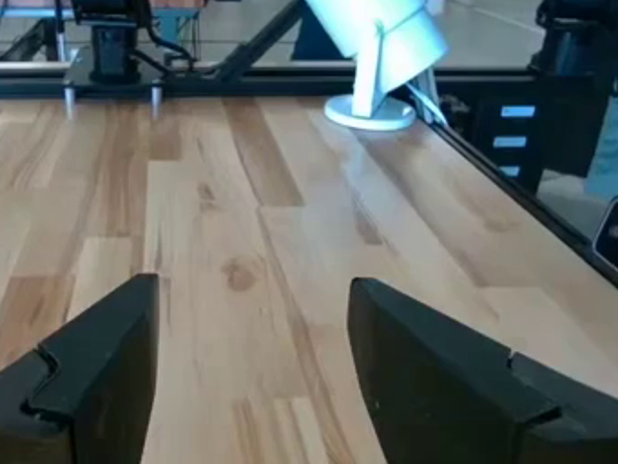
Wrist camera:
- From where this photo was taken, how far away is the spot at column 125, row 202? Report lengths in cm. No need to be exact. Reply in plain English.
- In this image, the depth of the spot at column 125, row 202 is roughly 48cm.
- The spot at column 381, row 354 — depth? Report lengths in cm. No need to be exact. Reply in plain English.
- The depth of the spot at column 381, row 354 is 10cm.
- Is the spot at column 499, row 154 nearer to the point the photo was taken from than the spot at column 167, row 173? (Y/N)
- N.
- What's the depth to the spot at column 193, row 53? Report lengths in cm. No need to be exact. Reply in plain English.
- In camera coordinates, the spot at column 193, row 53 has a depth of 83cm.
